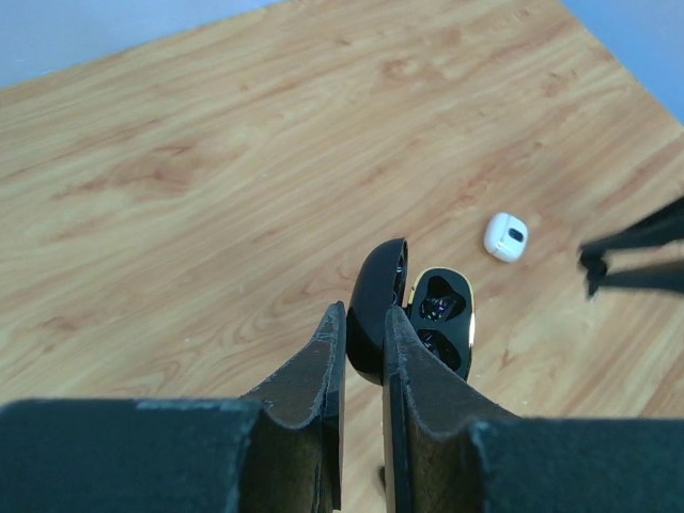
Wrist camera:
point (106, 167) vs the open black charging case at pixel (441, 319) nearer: the open black charging case at pixel (441, 319)
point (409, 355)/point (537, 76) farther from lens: point (537, 76)
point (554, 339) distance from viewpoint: 0.48 meters
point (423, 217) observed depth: 0.50 meters
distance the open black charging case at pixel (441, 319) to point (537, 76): 0.61 meters
